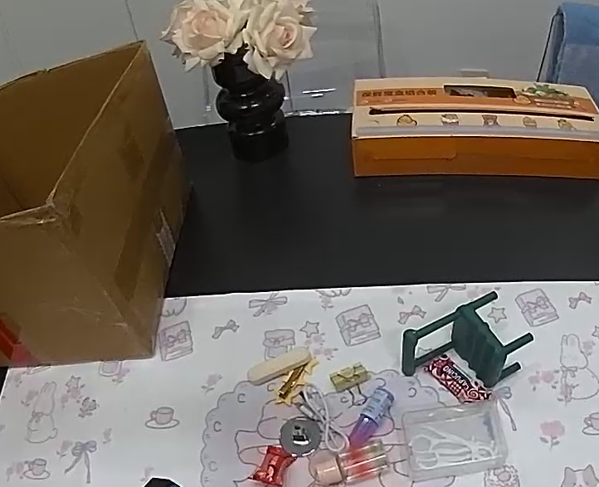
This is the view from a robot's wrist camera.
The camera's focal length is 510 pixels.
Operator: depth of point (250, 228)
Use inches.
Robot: 24.1
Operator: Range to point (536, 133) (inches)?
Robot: 22.4
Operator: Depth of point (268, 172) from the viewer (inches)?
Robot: 26.7
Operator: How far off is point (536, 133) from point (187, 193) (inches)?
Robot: 17.5
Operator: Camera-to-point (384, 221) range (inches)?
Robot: 23.2
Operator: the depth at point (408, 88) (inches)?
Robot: 25.8
